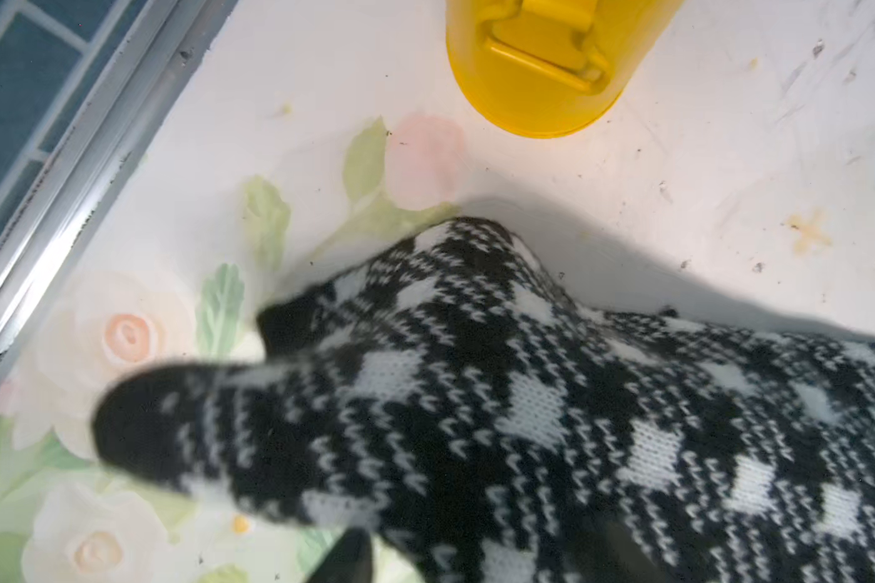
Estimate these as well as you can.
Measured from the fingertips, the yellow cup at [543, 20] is 12.4 centimetres away.
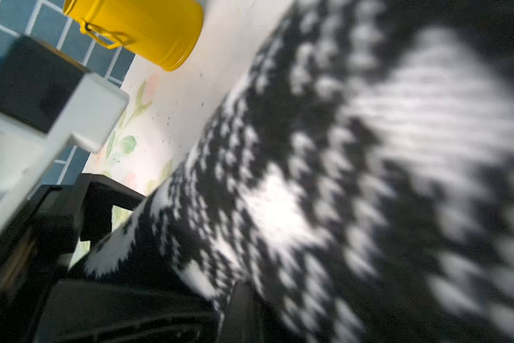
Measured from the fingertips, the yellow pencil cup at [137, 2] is 26.2 centimetres away.
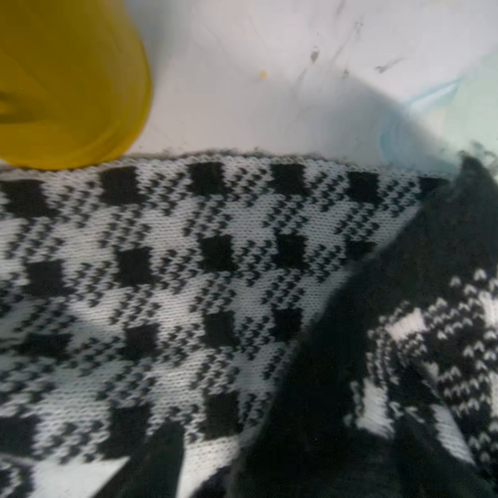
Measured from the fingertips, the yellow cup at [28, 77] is 12.7 centimetres away.
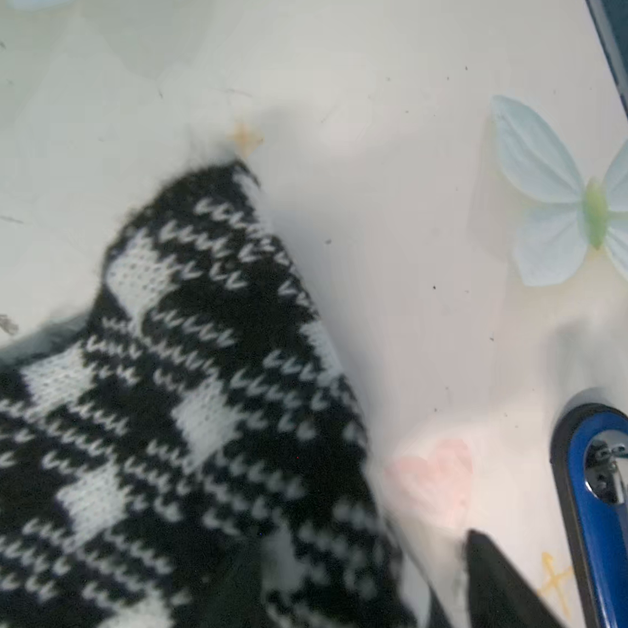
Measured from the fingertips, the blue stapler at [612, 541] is 12.9 centimetres away.
